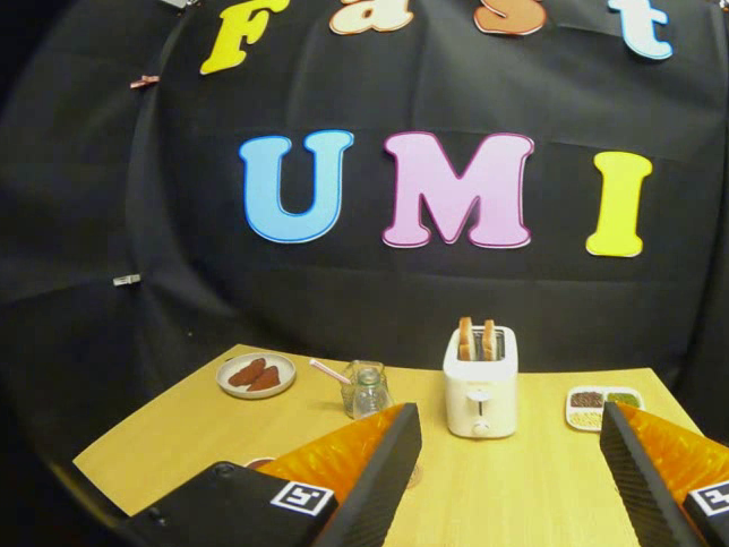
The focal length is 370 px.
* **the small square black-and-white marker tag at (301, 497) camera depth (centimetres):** 7.7
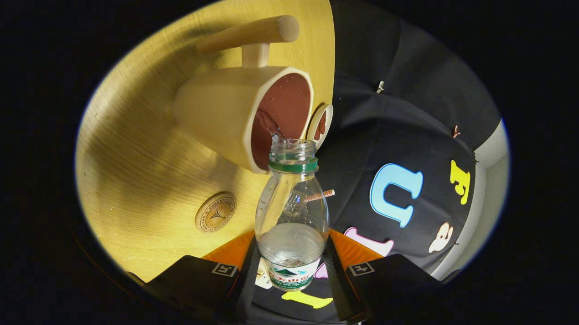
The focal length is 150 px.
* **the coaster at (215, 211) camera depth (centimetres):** 21.7
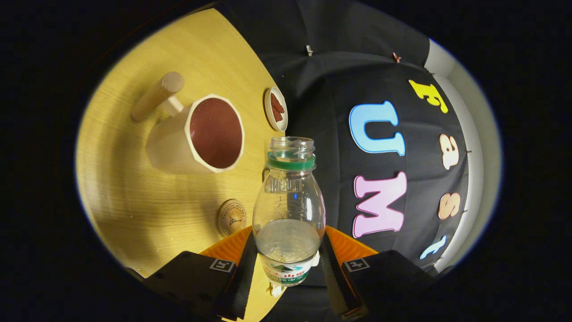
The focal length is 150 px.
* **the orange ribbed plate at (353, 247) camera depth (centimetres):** 8.8
